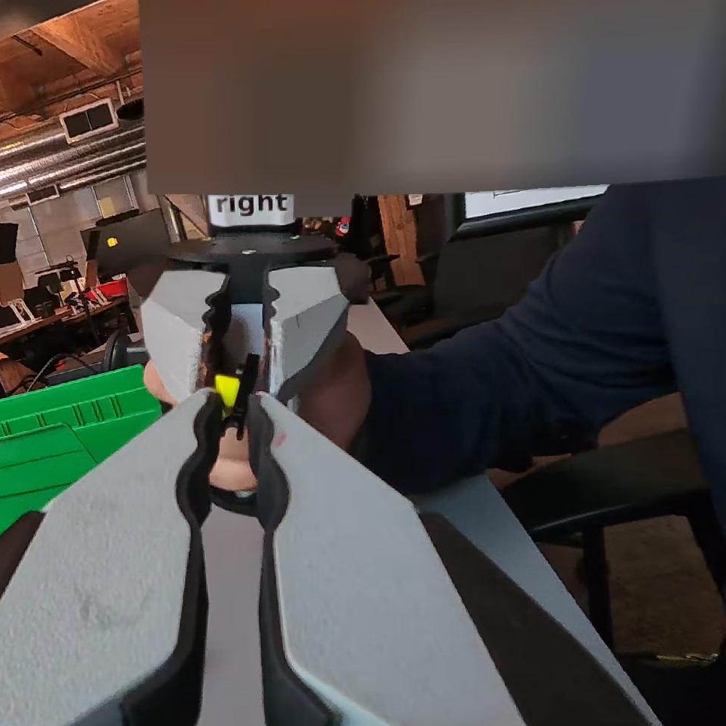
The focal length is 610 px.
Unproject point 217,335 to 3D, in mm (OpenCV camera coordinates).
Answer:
(-50, -8, 202)

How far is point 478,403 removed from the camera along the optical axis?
43.9 centimetres

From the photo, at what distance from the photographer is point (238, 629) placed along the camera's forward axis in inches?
12.08

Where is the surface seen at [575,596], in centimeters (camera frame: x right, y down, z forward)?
(45.1, 52.8, 140.2)

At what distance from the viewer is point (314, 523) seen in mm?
91

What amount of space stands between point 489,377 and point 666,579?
4.089 ft

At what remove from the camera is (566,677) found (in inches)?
2.83

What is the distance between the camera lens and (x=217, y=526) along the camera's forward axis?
439 mm

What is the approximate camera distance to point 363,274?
9.19 inches

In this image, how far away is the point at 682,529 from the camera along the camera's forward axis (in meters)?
1.64

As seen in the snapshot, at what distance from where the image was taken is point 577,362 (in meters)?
0.46

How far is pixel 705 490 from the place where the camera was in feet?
1.53

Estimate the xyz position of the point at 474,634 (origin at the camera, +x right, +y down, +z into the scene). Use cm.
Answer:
(1.3, 3.4, 7.6)
